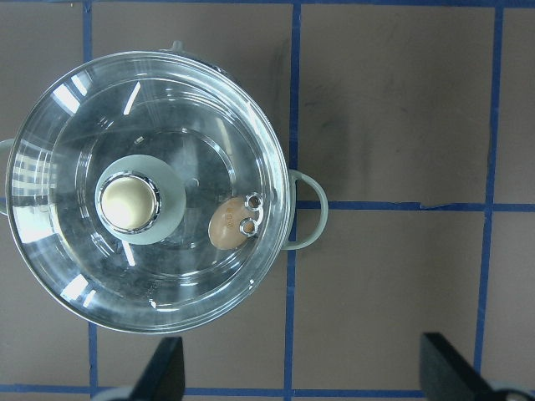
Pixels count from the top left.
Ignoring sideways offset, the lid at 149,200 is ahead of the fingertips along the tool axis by 11 cm.
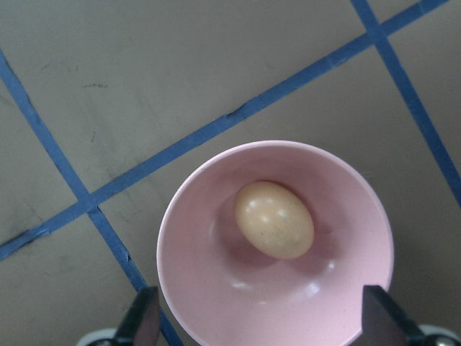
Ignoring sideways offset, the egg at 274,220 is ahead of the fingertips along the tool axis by 5 cm.
